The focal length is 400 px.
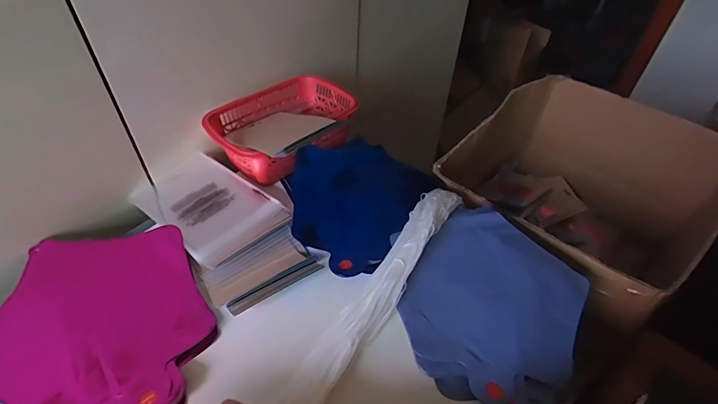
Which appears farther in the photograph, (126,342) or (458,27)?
(458,27)

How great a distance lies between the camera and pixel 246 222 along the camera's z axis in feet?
1.702

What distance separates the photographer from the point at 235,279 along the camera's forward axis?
0.471m

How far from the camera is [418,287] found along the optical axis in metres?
0.474

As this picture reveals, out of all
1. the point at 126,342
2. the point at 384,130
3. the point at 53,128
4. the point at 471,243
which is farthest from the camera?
the point at 384,130

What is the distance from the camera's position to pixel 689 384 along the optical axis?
81.8cm

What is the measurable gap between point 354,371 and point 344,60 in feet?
1.973

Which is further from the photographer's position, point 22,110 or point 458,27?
point 458,27

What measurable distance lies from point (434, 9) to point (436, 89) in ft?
0.750

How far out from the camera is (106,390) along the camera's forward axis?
37.5 cm

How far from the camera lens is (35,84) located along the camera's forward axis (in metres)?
0.573

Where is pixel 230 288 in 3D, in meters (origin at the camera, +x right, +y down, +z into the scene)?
(-0.149, 0.101, 0.463)

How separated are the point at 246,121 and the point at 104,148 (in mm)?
229

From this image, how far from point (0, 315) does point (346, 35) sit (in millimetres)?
668

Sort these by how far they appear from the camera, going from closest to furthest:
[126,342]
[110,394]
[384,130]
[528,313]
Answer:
[110,394], [126,342], [528,313], [384,130]

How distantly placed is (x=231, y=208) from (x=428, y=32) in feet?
2.532

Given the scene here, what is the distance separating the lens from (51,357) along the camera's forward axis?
0.396 metres

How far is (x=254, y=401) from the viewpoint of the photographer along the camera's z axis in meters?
0.378

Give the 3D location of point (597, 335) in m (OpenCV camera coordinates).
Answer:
(0.528, 0.296, 0.882)

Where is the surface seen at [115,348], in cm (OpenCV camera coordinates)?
(-25.1, 15.0, 41.0)

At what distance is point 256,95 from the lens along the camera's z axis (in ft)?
2.134

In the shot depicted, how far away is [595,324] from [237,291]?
0.807 meters

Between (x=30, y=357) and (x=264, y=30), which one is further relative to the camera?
(x=264, y=30)
